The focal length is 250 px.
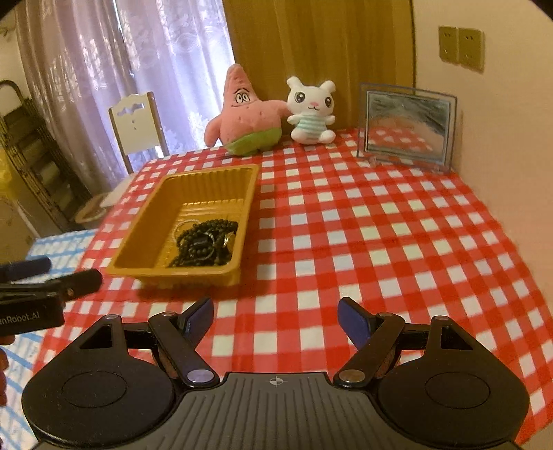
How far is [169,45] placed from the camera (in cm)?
112.5

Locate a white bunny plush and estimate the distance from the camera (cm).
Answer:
(311,111), 58.5 cm

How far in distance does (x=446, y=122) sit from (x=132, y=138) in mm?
1732

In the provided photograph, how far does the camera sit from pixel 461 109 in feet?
1.333

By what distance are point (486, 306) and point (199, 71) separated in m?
1.674

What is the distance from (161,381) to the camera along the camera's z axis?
5.2cm

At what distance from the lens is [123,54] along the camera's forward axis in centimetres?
109.8

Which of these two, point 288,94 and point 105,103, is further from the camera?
point 105,103

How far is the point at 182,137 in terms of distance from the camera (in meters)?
1.548

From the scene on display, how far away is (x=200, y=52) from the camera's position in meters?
1.193

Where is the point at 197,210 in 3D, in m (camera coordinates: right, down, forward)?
(-0.160, -0.060, 0.512)

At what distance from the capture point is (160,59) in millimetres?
1182

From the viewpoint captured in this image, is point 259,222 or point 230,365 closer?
point 230,365

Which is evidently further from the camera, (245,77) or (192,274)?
(245,77)

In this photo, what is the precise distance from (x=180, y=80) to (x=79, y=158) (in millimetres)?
1144

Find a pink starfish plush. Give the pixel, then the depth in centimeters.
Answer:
(245, 114), 57.5 centimeters

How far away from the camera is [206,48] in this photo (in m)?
1.176

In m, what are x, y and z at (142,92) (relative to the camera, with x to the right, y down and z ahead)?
(-0.856, -0.943, 1.303)

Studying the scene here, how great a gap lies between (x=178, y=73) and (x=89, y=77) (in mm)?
709
